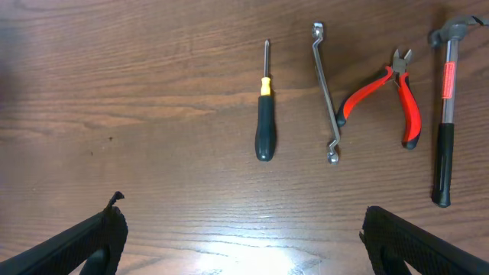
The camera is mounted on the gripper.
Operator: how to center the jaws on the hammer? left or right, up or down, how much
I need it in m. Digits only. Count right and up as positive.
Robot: 0.197, 0.062
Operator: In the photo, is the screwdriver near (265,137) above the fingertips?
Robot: yes
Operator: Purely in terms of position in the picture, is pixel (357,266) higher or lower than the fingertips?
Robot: lower
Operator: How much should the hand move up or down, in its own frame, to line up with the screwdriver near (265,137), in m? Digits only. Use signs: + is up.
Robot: -0.048
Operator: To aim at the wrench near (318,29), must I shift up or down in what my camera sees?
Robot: up
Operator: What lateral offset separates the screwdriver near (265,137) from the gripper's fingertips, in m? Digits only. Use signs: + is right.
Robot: 0.025
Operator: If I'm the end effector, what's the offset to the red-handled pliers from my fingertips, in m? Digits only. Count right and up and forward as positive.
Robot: 0.163, 0.027, 0.198
